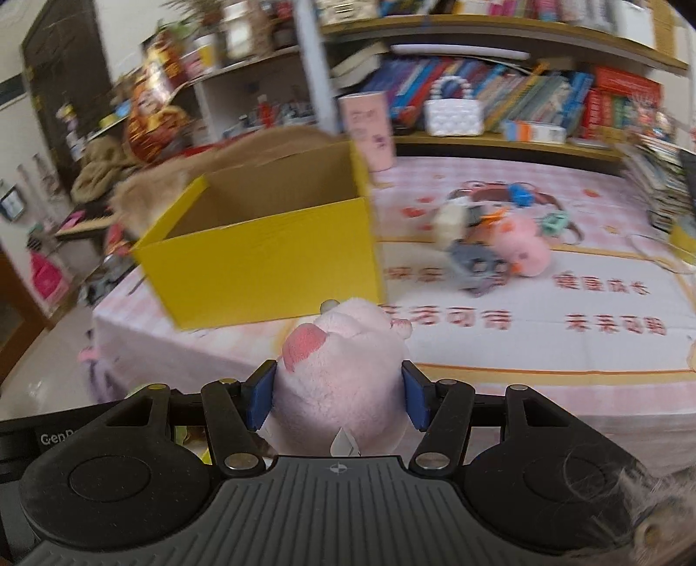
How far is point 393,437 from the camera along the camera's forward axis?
116 millimetres

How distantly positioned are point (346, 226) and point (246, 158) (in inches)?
15.30

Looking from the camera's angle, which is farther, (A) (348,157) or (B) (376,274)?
(A) (348,157)

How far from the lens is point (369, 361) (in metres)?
0.116

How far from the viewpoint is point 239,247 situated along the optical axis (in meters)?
0.283

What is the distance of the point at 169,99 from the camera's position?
75.9cm

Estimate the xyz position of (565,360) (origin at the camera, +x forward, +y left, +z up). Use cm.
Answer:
(22.8, -19.9, -6.2)

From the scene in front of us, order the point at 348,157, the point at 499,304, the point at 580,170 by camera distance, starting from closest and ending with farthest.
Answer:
the point at 499,304
the point at 348,157
the point at 580,170

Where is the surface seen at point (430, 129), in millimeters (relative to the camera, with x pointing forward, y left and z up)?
(640, -209, 356)

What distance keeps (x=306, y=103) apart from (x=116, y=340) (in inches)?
32.34

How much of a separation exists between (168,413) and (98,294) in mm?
2603

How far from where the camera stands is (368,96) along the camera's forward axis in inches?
21.03

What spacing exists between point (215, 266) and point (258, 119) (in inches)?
31.79

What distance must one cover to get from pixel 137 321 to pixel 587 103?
98.9 cm

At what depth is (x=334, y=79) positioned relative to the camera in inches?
25.90

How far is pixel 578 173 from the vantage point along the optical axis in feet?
1.688

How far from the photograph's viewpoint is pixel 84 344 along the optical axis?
1.568 meters

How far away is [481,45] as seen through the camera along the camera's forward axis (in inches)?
20.21

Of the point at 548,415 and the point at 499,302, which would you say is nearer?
the point at 548,415

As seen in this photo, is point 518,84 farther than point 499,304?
Yes

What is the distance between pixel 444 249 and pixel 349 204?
0.171 m

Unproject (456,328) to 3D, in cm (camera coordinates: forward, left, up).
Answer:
(28.5, -11.1, -3.5)

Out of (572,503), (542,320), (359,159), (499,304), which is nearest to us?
(572,503)
